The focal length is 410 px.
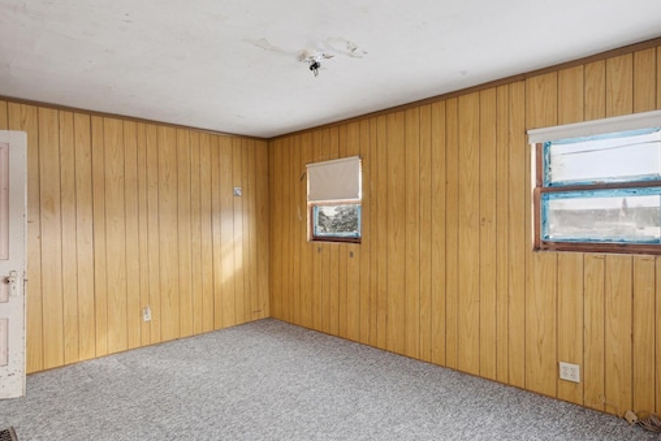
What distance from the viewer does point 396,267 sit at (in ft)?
13.3

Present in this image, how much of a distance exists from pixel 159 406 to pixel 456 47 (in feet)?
10.5

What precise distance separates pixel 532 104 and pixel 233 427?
10.2ft

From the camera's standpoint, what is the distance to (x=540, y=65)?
10.0ft

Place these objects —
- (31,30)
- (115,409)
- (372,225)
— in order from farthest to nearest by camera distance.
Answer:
1. (372,225)
2. (115,409)
3. (31,30)

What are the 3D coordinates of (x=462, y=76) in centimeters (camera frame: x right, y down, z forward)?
(100, -109, 324)

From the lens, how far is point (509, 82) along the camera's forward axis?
329 cm

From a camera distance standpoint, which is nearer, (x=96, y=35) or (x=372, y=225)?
(x=96, y=35)

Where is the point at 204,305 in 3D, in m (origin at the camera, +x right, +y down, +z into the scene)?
(-1.50, 1.01, 4.77)

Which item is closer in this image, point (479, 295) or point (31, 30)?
point (31, 30)

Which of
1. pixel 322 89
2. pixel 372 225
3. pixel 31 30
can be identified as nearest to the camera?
pixel 31 30

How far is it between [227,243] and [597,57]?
13.0 ft

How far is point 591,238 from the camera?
9.76ft

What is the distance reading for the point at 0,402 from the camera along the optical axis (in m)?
2.84

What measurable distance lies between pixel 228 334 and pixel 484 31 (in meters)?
3.88

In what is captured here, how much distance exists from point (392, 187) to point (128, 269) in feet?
9.27

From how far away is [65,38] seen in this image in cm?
239

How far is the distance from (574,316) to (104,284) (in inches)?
161

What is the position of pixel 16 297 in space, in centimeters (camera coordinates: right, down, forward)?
(-239, 58, 295)

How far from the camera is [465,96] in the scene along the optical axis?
11.7 ft

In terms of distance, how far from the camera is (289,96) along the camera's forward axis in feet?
12.0

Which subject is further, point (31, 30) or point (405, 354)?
point (405, 354)

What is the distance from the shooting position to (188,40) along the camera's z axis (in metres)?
2.48
